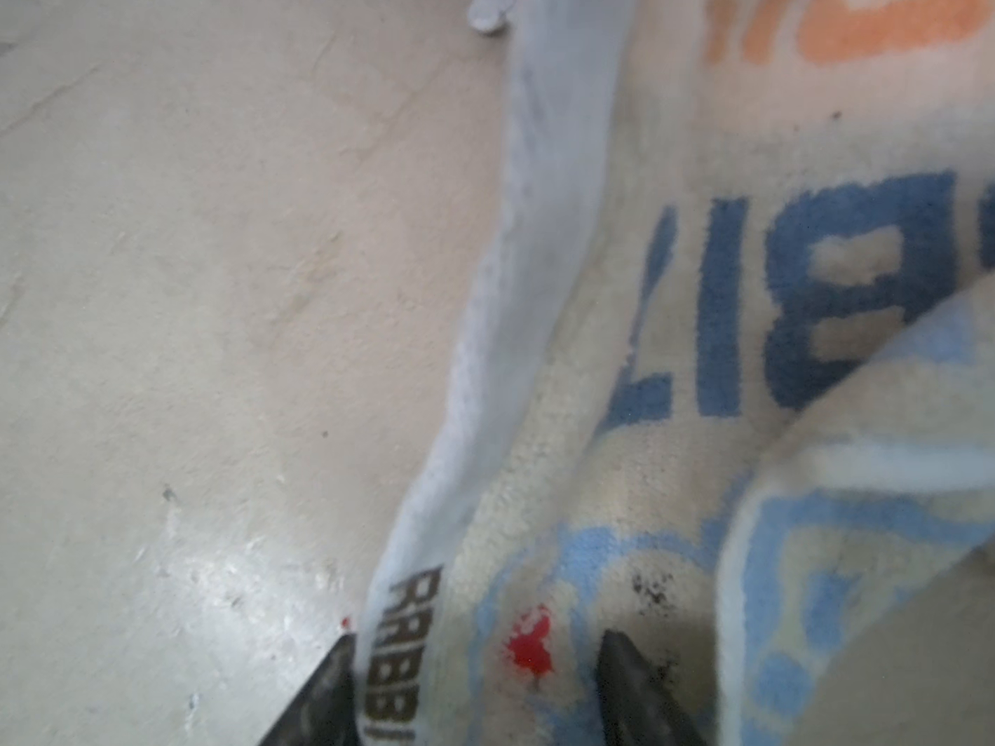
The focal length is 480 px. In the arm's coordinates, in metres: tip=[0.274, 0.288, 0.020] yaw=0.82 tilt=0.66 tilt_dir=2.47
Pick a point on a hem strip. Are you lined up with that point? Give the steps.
Hem strip: at (399, 677)
Going straight down, the gripper lands at: (477, 669)
Offset right in the picture: about -0.014 m
Offset up in the picture: about 0.002 m
Picture right, in the arm's axes = (cos(yaw), sin(yaw)) = (cos(0.82), sin(0.82)) = (0.682, 0.731)
Picture up, in the arm's axes = (-sin(yaw), cos(yaw)) = (-0.731, 0.682)
Move = offset right * picture right + offset up * picture up = -0.014 * (0.682, 0.731) + 0.002 * (-0.731, 0.682) = (-0.011, -0.009) m
Target = tip + move = (0.274, 0.288) + (-0.011, -0.009) = (0.263, 0.279) m
Distance to move = sqrt((-0.011)^2 + (-0.009)^2) = 0.014 m
Lined up (within 0.02 m)? 0.014 < 0.02, so yes
